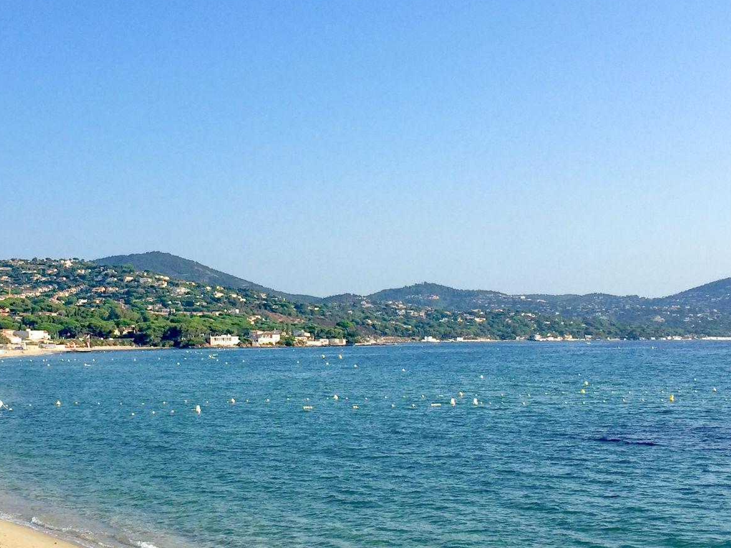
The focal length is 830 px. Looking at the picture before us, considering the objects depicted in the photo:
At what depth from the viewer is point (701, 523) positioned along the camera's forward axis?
24.4m

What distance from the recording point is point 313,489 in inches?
1155

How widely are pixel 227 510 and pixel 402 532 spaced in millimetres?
5936

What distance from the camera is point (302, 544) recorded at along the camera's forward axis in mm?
21730

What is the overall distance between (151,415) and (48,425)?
832 cm

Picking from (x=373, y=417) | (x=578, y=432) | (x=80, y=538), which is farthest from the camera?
(x=373, y=417)

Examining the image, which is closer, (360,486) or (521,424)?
(360,486)

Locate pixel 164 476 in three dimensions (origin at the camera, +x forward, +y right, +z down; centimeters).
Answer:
(3179, -777, 784)

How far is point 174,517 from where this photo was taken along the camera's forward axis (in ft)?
81.4

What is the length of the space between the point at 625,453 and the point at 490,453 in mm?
5806

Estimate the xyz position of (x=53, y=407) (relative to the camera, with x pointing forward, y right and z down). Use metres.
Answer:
(59.24, -22.66, 9.76)

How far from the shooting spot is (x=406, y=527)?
2362 centimetres

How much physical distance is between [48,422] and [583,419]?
32.6m

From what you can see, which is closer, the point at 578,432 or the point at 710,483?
the point at 710,483

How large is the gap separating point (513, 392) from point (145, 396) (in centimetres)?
3179

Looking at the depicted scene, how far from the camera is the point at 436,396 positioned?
7181 cm

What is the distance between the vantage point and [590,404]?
61.3 m

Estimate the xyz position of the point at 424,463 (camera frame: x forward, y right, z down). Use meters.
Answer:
(35.23, 2.43, 8.00)

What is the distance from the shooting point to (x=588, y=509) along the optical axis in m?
26.0

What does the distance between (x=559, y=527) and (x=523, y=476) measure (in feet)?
26.8

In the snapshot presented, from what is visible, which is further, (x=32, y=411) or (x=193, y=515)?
(x=32, y=411)

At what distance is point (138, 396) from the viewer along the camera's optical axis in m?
70.3

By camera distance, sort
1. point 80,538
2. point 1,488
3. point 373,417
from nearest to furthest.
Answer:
point 80,538, point 1,488, point 373,417
